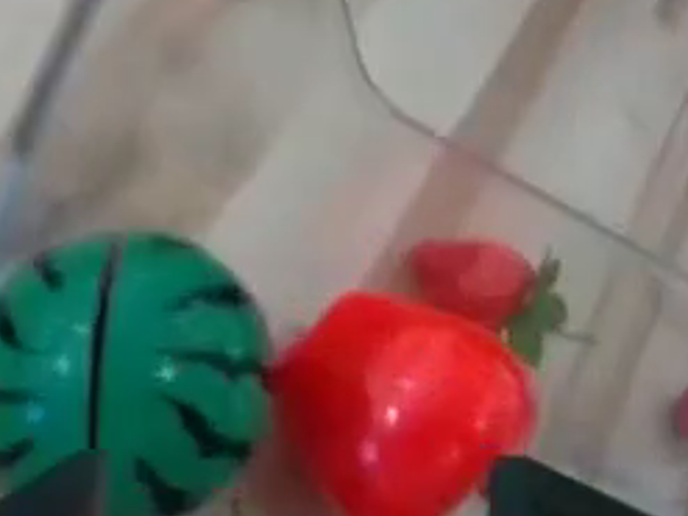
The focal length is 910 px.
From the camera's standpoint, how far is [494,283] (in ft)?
0.853

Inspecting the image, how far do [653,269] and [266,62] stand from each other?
15.9 centimetres

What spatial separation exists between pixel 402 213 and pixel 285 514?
0.100 metres

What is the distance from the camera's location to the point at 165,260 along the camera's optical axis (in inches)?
6.69

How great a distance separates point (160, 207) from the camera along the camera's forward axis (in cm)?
23.8

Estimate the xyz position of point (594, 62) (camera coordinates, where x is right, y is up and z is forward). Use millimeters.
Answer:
(89, 70, 351)

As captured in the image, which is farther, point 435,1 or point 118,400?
point 435,1

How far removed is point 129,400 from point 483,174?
179 millimetres

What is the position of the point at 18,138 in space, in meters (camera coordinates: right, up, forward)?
(-0.082, 0.030, 0.221)

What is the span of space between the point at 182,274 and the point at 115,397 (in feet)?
0.092

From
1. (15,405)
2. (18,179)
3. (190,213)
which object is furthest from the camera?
(190,213)

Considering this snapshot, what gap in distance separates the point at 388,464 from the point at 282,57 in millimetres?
137

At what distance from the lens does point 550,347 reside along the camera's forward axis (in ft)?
0.981

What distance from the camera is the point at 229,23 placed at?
0.878 feet

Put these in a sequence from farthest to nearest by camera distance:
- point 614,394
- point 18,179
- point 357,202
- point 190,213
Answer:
point 614,394, point 357,202, point 190,213, point 18,179

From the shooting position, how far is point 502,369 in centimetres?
20.5

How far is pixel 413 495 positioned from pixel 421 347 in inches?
1.24

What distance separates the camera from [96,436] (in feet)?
0.499

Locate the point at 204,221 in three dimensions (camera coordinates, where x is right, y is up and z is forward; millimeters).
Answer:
(-38, 10, 244)

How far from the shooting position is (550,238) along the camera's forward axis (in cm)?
31.3

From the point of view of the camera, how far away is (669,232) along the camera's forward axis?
34.6cm

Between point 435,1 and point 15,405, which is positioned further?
point 435,1
